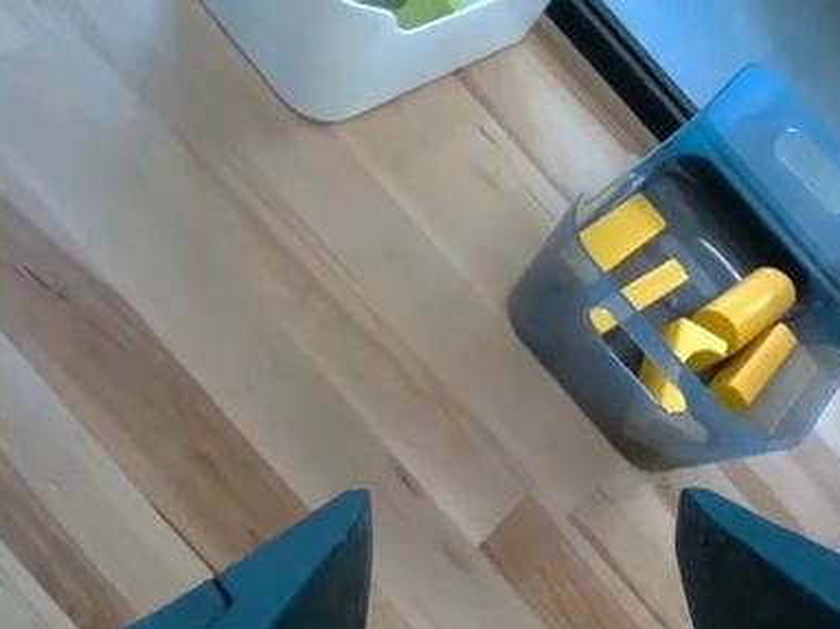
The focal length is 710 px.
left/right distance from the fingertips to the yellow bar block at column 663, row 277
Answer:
Approximately 3.6 inches to the right.
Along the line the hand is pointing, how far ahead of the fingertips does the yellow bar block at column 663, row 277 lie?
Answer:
I'd say 10.8 inches.
